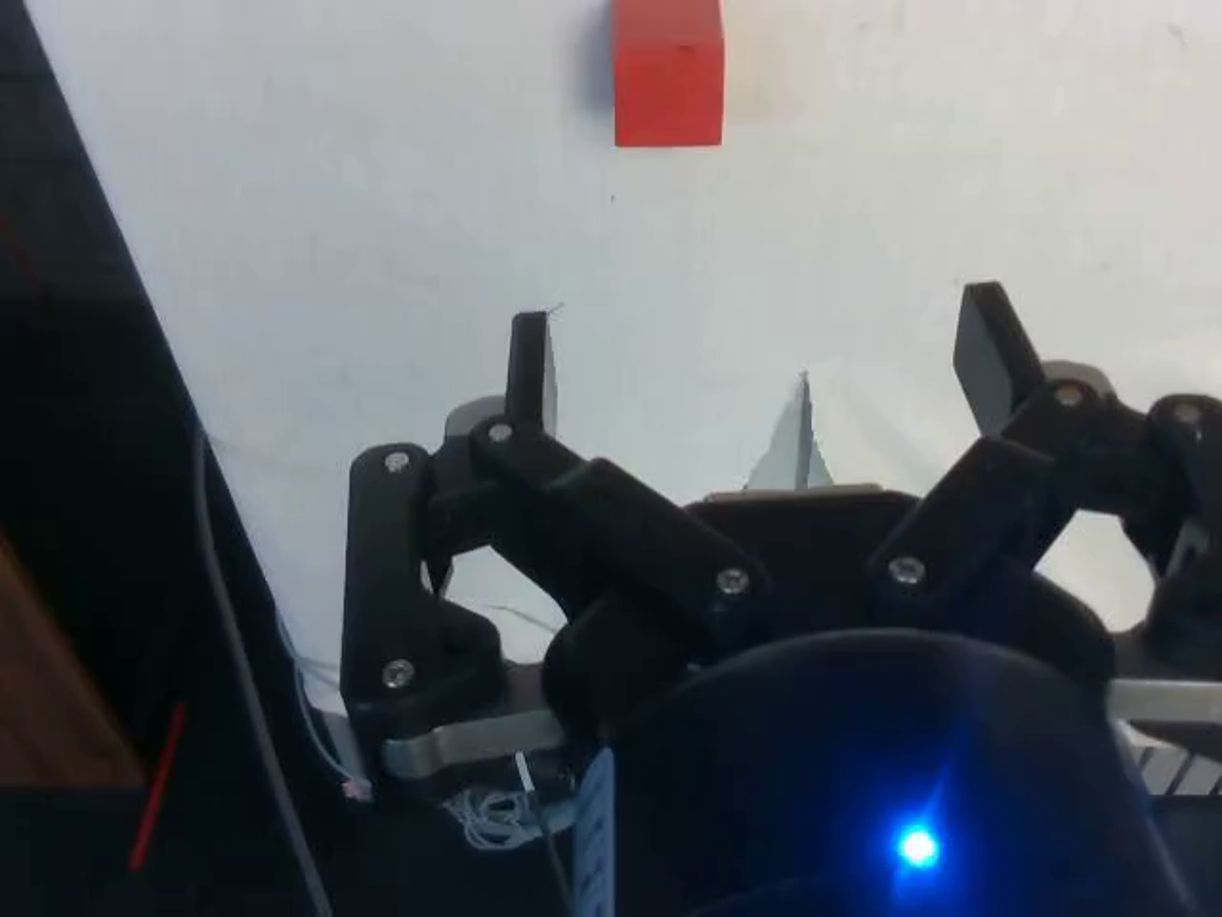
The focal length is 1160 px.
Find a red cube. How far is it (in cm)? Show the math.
Location: (669, 71)
Opposite edges: (613, 73), (724, 73)
Size in pixels = 724 − 613 = 111 px
Real size ≈ 4.8 cm
Distance from the camera = focal length × real size / size in pixels = 1160 × 4.8 / 111 = 50.2 cm
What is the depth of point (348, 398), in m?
0.72
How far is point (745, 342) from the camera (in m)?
0.68
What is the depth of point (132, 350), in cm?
156.4
